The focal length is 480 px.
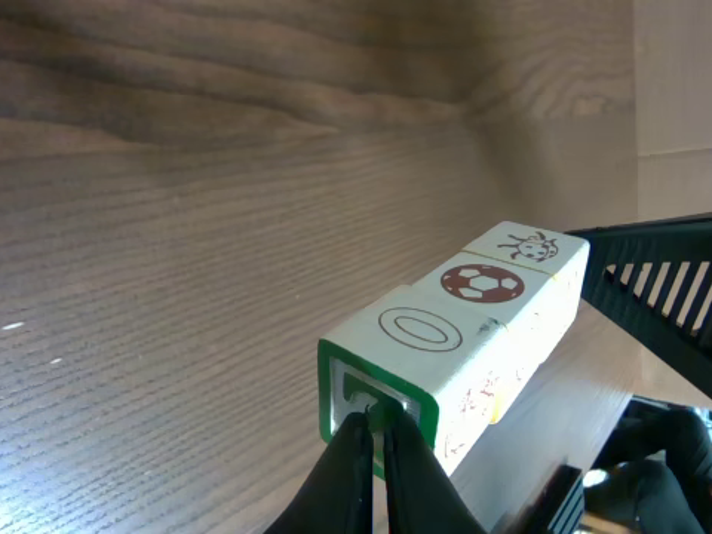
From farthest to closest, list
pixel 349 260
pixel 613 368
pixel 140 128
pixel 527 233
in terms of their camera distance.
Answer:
1. pixel 613 368
2. pixel 349 260
3. pixel 140 128
4. pixel 527 233

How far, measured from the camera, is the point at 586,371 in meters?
0.589

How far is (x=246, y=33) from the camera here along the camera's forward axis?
0.713 ft

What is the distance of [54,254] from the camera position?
167 mm

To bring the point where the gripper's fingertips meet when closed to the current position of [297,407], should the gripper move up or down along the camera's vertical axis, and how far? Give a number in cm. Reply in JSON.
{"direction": "down", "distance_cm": 3.8}

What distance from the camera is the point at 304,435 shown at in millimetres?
252

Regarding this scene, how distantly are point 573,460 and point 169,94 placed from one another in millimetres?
586

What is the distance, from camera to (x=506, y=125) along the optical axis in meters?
0.402

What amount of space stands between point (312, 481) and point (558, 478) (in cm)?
55.7

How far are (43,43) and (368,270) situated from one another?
0.181 meters

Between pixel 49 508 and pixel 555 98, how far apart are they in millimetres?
505

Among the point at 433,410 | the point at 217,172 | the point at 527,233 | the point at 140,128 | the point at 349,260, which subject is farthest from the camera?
the point at 349,260

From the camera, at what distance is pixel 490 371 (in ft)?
0.324

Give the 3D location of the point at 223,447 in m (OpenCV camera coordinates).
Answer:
(-0.059, 0.081, 0.218)

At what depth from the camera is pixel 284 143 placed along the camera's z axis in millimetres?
235

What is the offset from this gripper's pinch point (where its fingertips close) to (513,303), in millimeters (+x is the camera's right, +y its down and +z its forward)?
(33, -26, 14)

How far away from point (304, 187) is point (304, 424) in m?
0.122

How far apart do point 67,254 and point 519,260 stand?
15.0 centimetres

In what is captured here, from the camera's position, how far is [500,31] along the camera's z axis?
389 millimetres

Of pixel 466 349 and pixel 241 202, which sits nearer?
pixel 466 349

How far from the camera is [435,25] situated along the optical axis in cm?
32.3

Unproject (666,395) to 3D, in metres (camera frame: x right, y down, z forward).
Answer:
(0.536, 0.221, 0.797)

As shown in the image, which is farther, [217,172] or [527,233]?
[217,172]

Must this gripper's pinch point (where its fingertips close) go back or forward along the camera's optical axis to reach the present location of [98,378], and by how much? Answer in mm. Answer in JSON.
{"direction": "forward", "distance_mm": 84}

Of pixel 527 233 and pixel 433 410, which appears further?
pixel 527 233

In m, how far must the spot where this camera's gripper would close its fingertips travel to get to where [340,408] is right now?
0.011

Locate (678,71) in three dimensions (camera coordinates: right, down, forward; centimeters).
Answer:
(46.5, -28.1, 66.5)
